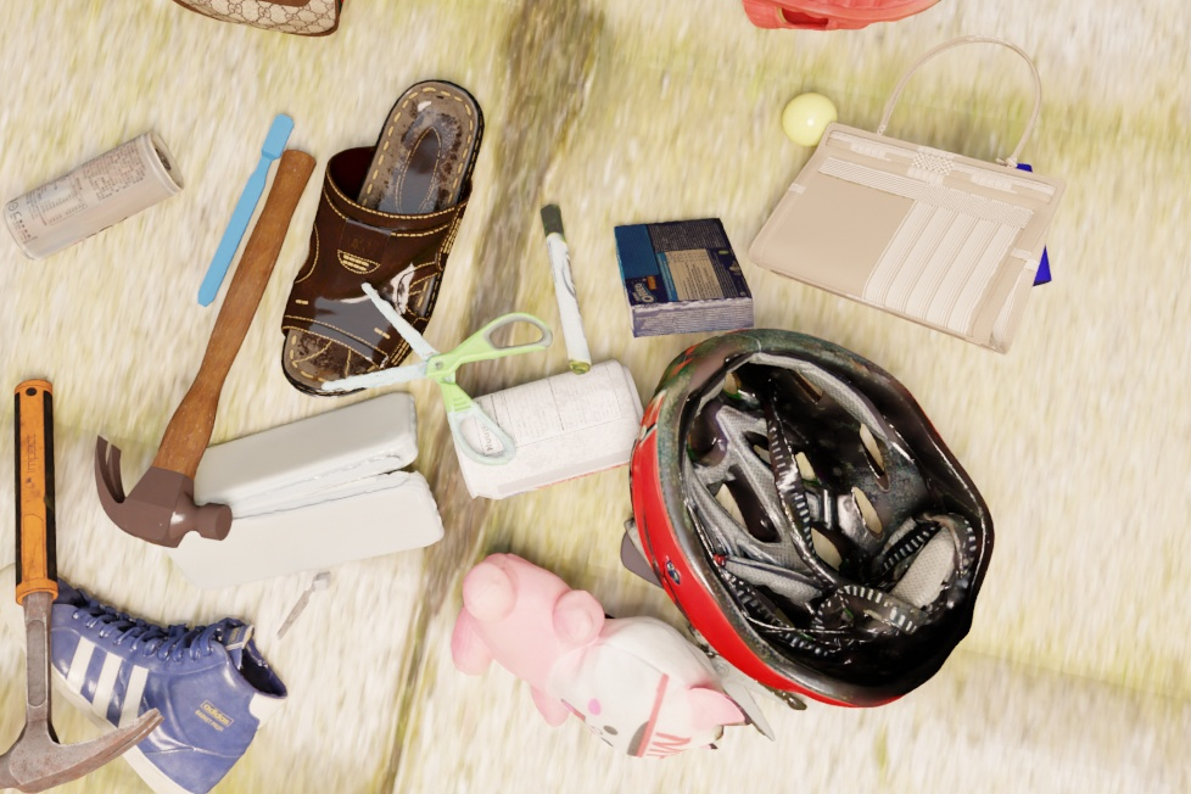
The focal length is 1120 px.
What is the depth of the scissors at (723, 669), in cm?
83.6
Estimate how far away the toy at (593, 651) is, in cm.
80.0
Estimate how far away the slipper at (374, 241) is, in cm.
85.4
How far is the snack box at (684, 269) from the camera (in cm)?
79.9
